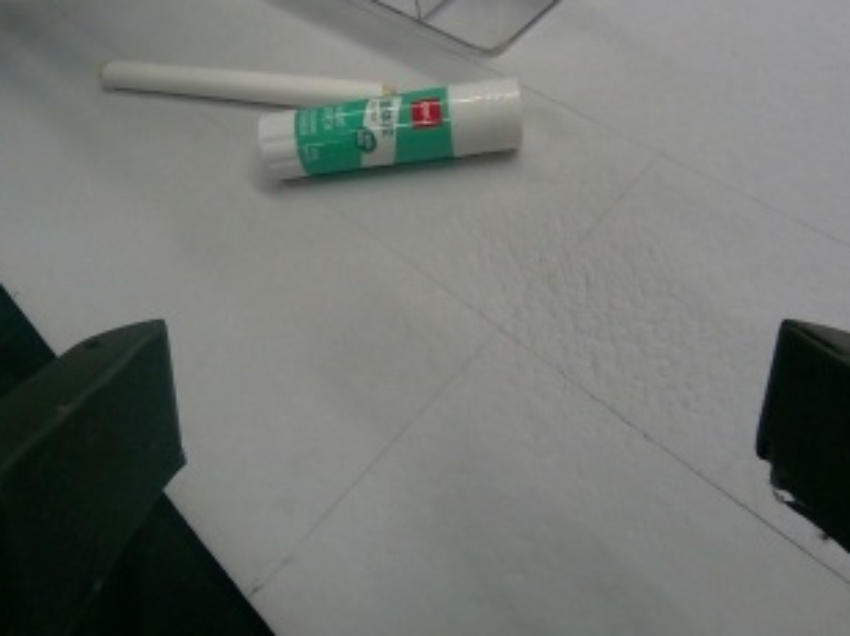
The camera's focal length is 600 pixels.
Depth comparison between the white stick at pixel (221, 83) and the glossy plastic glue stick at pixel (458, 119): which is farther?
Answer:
white stick
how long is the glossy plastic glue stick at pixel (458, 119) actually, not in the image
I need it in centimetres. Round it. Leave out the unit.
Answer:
9
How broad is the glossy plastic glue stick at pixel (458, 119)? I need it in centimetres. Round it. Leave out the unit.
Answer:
2
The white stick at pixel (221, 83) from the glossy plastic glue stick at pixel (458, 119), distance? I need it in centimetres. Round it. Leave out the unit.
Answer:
12
